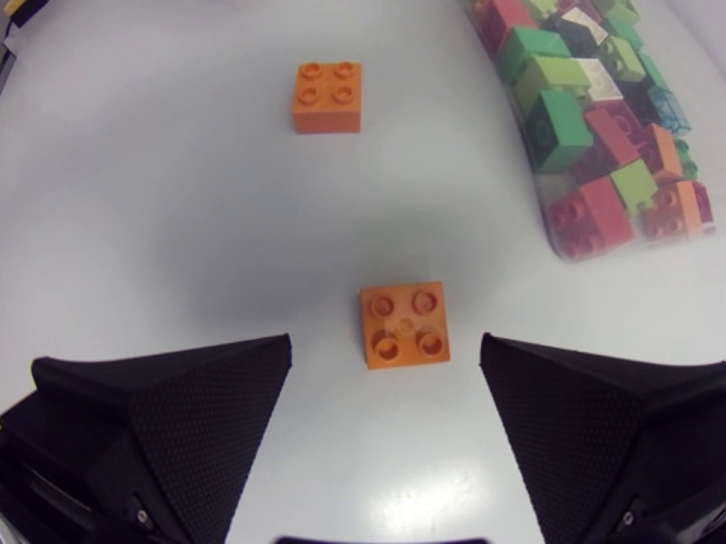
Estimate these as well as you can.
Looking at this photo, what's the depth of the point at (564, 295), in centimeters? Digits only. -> 14.8
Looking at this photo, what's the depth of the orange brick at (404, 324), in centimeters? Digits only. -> 12.6
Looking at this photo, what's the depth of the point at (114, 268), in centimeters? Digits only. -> 14.6
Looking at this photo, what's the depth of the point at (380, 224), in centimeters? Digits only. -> 15.2
